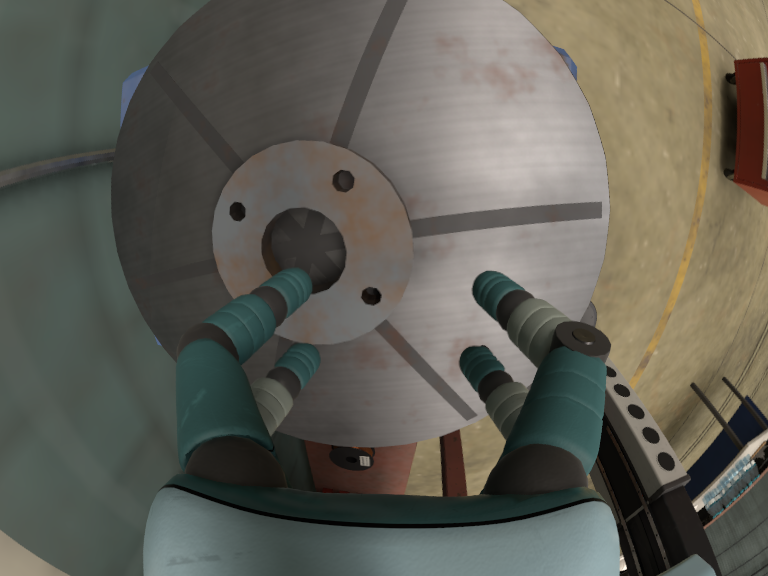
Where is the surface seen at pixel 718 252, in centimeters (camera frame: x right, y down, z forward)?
(189.3, -20.1, 90.0)

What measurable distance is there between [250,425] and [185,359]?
0.028m

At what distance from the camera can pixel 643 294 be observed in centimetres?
106.3

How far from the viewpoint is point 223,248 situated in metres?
0.186

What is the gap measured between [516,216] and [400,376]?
152mm

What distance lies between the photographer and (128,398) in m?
0.375

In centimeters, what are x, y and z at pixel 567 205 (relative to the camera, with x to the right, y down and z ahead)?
(12.3, -5.6, 16.9)

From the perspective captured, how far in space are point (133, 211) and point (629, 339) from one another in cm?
182.6

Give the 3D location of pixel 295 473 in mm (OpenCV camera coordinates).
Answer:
(-487, 1021, 1371)

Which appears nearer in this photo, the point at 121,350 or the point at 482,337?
the point at 482,337

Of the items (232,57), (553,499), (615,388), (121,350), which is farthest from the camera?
(615,388)

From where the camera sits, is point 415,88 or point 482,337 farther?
point 482,337

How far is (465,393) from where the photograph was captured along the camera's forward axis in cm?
24.1

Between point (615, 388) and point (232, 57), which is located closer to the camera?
point (232, 57)

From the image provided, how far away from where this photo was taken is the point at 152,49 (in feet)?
0.954

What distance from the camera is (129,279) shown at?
0.740ft

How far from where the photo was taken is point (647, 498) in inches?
13.04

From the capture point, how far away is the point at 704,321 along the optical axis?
1076mm

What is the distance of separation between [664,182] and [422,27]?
144.0 centimetres

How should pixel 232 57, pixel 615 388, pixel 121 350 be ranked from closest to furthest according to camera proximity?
pixel 232 57 → pixel 121 350 → pixel 615 388

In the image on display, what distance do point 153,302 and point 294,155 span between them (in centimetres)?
21.2

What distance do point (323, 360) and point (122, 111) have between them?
383 mm

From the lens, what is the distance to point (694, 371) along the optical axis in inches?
48.49
